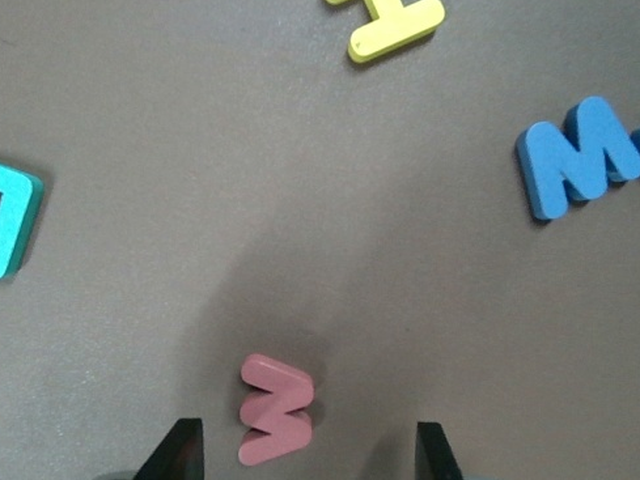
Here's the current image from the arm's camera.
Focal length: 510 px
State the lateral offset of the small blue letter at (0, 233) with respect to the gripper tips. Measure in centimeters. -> 9.4 centimeters left
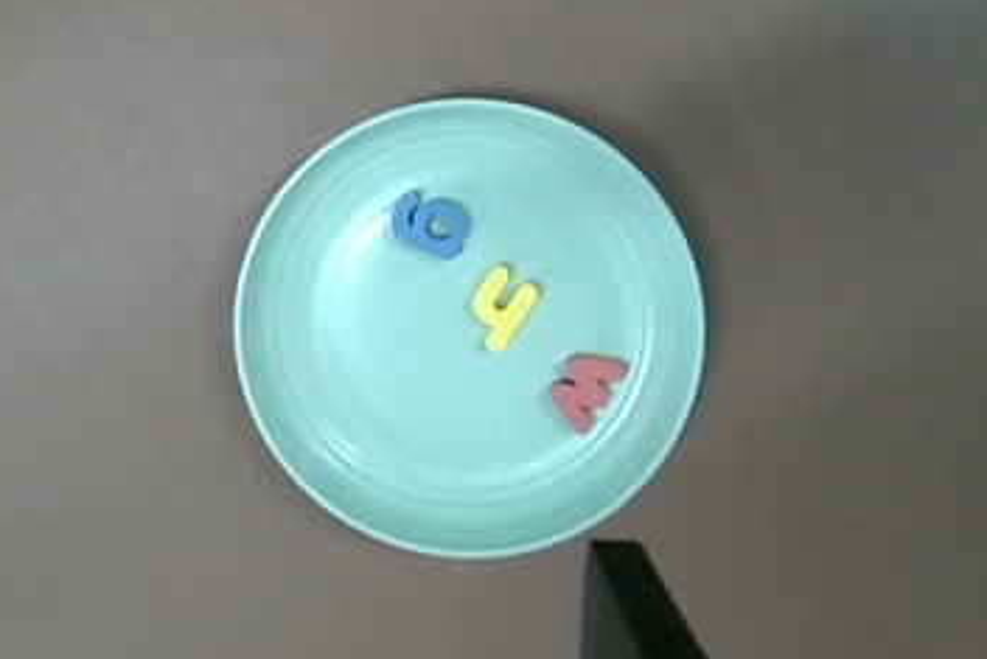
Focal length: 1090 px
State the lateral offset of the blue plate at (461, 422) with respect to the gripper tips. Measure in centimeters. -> 6.5 centimeters right
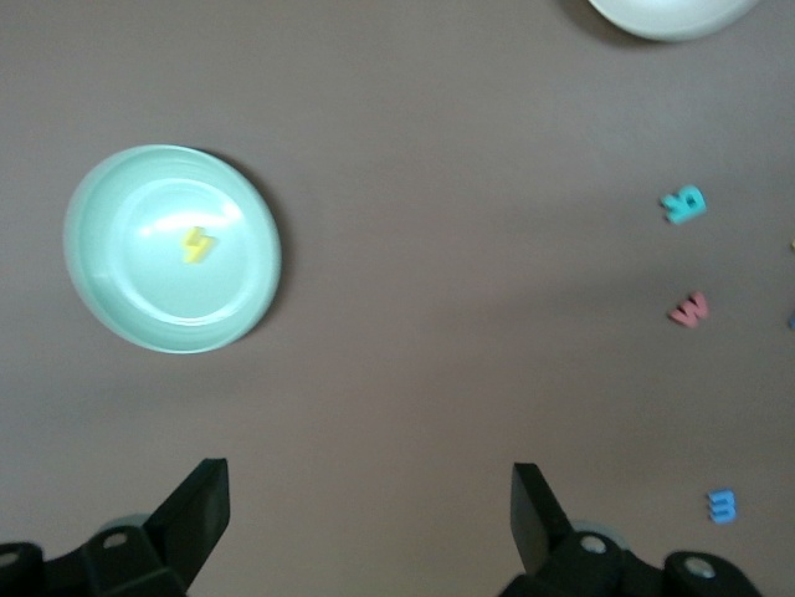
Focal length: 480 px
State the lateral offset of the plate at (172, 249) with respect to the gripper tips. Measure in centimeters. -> 21.7 centimeters left
